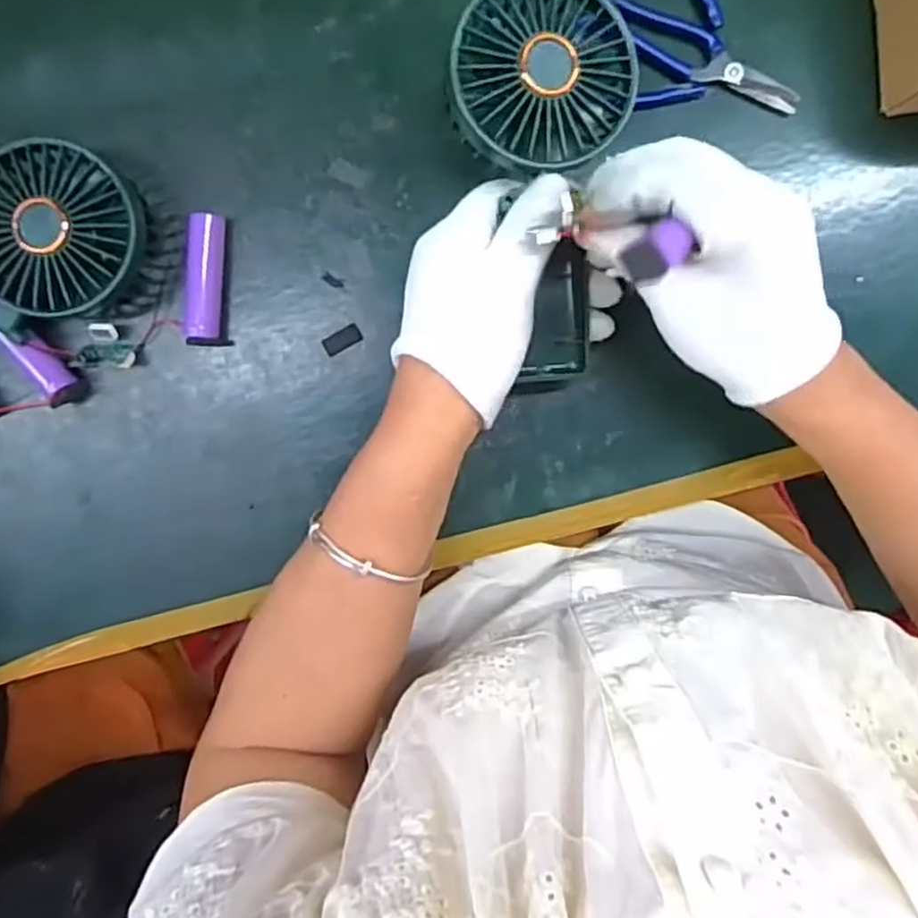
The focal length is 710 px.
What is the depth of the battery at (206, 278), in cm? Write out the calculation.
Opposite edges: (207, 212), (201, 344)
Real span ≈ 7.2 cm
Span in pixels = √((207 - 201)² + (344 - 212)²) = 132 px
Distance from the camera = focal length × real span / span in pixels = 710 × 7.2 / 132 = 38.7 cm
